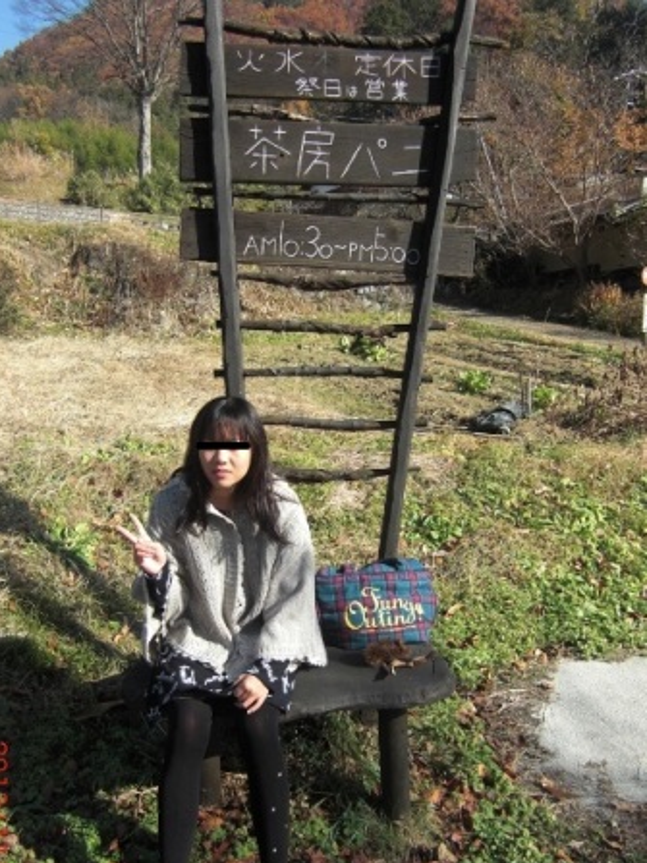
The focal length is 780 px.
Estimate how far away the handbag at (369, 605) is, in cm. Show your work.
Endpoints: (316, 604), (436, 604)
Physical size ≈ 34.8 cm
Size in pixels = 436 - 316 = 120 px
Distance = focal length * physical size / size in pixels = 780 * 34.8 / 120 = 226.2 cm
